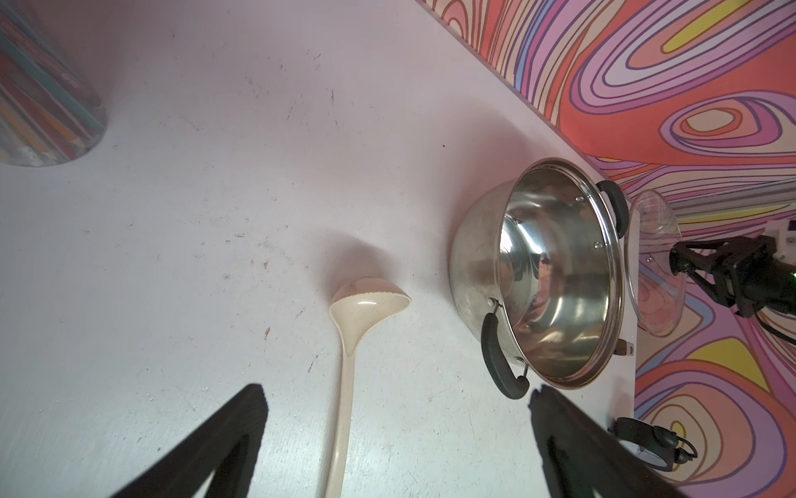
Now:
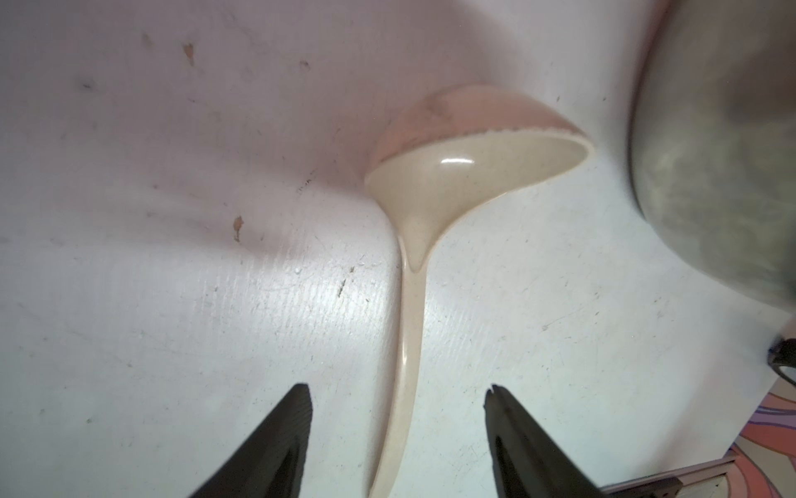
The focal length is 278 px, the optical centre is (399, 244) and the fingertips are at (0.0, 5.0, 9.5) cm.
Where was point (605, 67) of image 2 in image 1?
[432, 261]
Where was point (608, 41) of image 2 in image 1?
[431, 252]
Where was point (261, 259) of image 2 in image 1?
[274, 349]
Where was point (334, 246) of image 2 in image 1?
[309, 343]
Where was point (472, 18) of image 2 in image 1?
[371, 248]
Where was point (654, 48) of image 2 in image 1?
[451, 254]
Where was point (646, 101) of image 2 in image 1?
[451, 274]
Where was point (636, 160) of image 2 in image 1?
[455, 299]
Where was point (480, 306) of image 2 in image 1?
[387, 381]
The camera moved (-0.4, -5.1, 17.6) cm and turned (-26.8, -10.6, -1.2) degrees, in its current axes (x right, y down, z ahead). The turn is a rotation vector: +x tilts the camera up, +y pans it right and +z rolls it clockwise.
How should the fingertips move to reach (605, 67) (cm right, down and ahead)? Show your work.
In image 1: (432, 261)
Lens distortion: small
With the camera's turn undone = (432, 261) rotated by (26.8, 10.6, 1.2) degrees = (493, 123)
Disparity in x = 493 - 605 = -112 px
Pixels from centre = 493 - 399 = 94 px
Depth = (focal length * move right - pixels from centre * move ahead) / disparity = (278 * (-0.4) - 94 * 17.6) / (-112) = (-111.2 - 1654.4) / (-112) = -1765.6 / (-112) = 15.8 cm
Right of the camera ~ 11.7 cm
Down from the camera ~ -9.5 cm
From the fingertips = (right, down, depth) - fingertips = (11.7, -9.5, 15.8) - (0.0, 5.0, 9.5) = (11.7, -14.5, 6.3) cm
Would the fingertips close on that exact spot? no
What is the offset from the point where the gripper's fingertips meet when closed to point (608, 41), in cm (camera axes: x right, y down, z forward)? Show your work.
In image 1: (431, 252)
Lens distortion: small
With the camera's turn undone = (431, 252) rotated by (26.8, 10.6, 1.2) degrees = (494, 112)
Disparity in x = 494 - 608 = -114 px
Pixels from centre = 494 - 399 = 95 px
Depth = (focal length * move right - pixels from centre * move ahead) / disparity = (278 * (-0.4) - 95 * 17.6) / (-114) = (-111.2 - 1672) / (-114) = -1783.2 / (-114) = 15.6 cm
Right of the camera ~ 11.8 cm
Down from the camera ~ -10.7 cm
From the fingertips = (right, down, depth) - fingertips = (11.8, -10.7, 15.6) - (0.0, 5.0, 9.5) = (11.8, -15.7, 6.1) cm
Would the fingertips close on that exact spot? no
